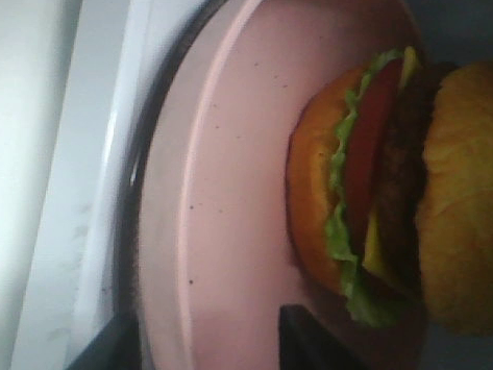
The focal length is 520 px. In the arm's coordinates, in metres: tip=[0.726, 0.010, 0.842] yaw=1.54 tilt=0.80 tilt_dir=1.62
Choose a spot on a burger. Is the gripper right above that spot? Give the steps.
Burger: pixel (391, 187)
Where the gripper would land: (155, 318)
Gap right in the image ≈ 0.097 m
Gap up in the image ≈ 0.019 m
Image right, in the arm's axes = (cos(yaw), sin(yaw)) = (cos(1.54), sin(1.54)) = (0.031, 1.000)
Image up, in the arm's axes = (-sin(yaw), cos(yaw)) = (-1.000, 0.031)
Move = gap right × image right + gap up × image up = 0.097 × (0.031, 1.000) + 0.019 × (-1.000, 0.031) = (-0.016, 0.098) m
Goal = tip + move = (0.726, 0.010) + (-0.016, 0.098) = (0.710, 0.108) m
Distance to move = √((-0.016)² + 0.098²) = 0.099 m
Lined up (within 0.02 m)? 0.099 ≥ 0.02, so no
